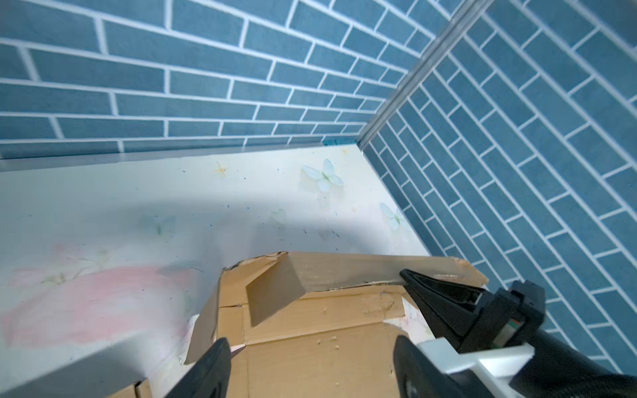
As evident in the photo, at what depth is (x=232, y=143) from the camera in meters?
0.481

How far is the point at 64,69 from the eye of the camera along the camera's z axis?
9.81 inches

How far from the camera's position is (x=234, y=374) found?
278mm

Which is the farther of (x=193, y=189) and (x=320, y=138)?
(x=320, y=138)

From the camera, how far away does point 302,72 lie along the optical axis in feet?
1.374

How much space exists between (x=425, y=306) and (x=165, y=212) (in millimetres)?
364

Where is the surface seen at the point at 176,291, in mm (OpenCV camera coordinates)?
(-178, 91, 297)

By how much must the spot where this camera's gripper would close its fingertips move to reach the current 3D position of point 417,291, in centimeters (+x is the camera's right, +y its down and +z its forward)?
(11.1, 2.0, 13.5)

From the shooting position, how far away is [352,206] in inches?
22.17

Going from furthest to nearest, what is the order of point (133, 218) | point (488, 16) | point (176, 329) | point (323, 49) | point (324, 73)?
1. point (488, 16)
2. point (324, 73)
3. point (323, 49)
4. point (133, 218)
5. point (176, 329)

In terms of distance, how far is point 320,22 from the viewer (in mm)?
355

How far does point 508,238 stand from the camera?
54.8cm

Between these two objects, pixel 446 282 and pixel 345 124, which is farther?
pixel 345 124

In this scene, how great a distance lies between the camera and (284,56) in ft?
1.217

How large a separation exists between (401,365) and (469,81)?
68.0 cm

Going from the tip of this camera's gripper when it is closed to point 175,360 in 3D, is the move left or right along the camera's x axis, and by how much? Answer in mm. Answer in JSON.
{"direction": "left", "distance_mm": 158}

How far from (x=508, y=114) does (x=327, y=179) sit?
42.6cm

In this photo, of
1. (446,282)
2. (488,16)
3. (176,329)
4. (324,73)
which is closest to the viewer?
(446,282)

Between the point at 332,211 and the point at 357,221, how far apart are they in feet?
0.231

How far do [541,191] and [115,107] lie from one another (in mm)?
802

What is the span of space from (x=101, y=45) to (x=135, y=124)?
0.362 ft

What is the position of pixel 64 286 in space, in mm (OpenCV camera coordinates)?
(-274, 71, 249)

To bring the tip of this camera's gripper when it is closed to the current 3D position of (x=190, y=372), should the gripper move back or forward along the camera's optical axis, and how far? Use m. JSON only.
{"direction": "back", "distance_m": 0.020}

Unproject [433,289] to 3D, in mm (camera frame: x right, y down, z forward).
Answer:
(130, 70, 232)

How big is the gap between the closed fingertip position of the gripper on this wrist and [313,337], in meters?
0.280

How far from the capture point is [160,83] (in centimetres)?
31.0
